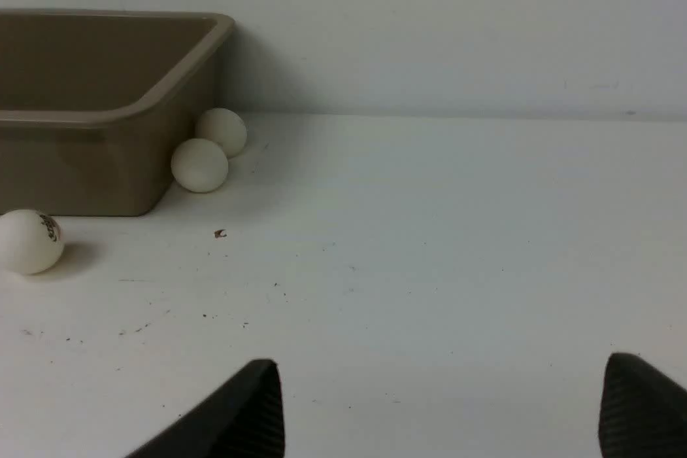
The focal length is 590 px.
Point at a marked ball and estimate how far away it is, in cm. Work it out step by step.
Location: (25, 241)
Endpoints: (29, 209), (29, 275)
Size in the image = 275 - 209 = 66 px
Physical size ≈ 4.2 cm
Depth = focal length × physical size / size in the image = 590 × 4.2 / 66 = 37.5 cm
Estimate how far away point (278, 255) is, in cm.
40.9
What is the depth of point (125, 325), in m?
0.351
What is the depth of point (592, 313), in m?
0.363
